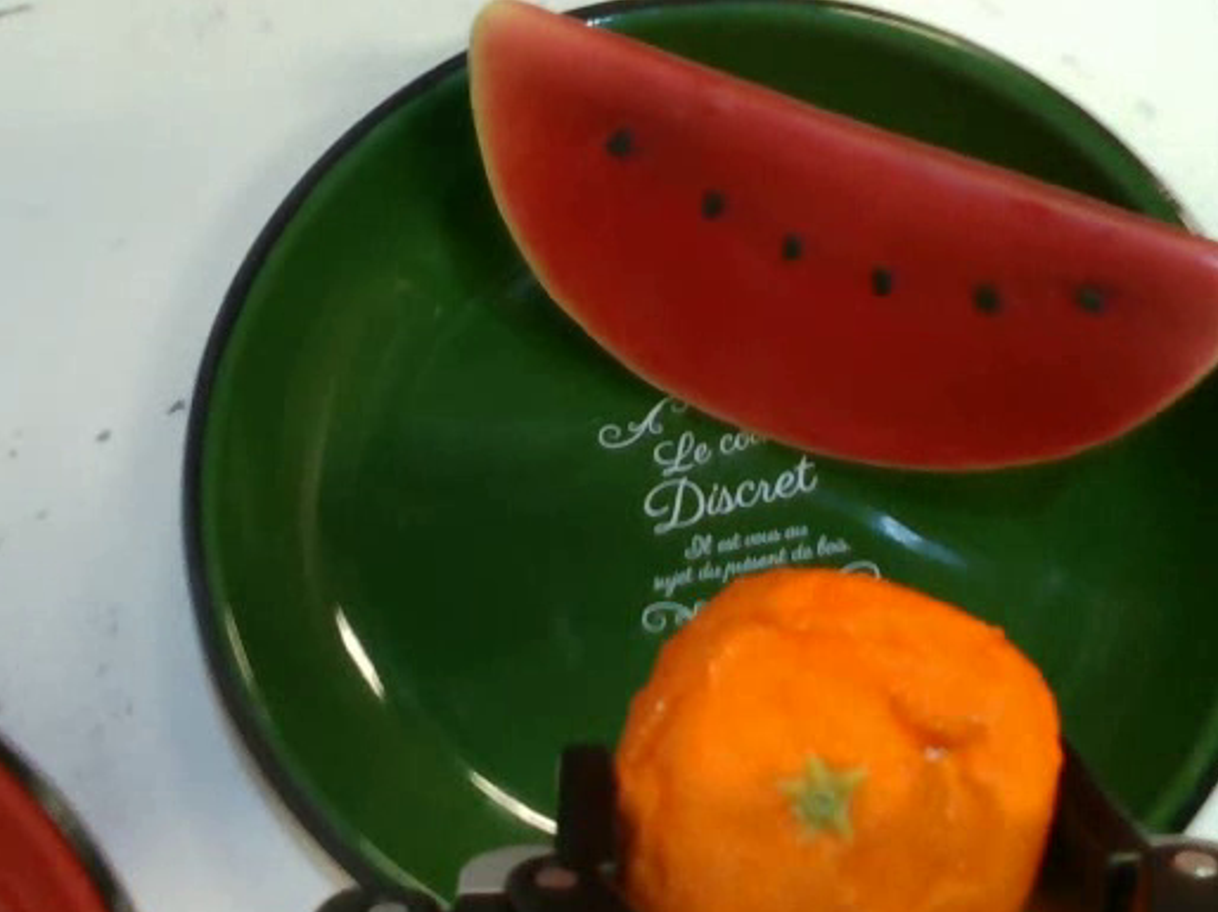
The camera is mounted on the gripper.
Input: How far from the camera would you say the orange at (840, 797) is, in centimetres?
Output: The z-distance from the camera to the orange at (840, 797) is 15.3 cm.
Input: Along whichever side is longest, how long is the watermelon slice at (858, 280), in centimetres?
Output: The physical length of the watermelon slice at (858, 280) comes to roughly 13.7 cm.
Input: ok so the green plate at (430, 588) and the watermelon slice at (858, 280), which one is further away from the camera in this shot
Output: Of the pair the green plate at (430, 588) and the watermelon slice at (858, 280), the one farther out is the green plate.
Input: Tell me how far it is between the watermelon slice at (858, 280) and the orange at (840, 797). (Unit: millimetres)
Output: The estimated distance from the orange at (840, 797) to the watermelon slice at (858, 280) is 146 mm.
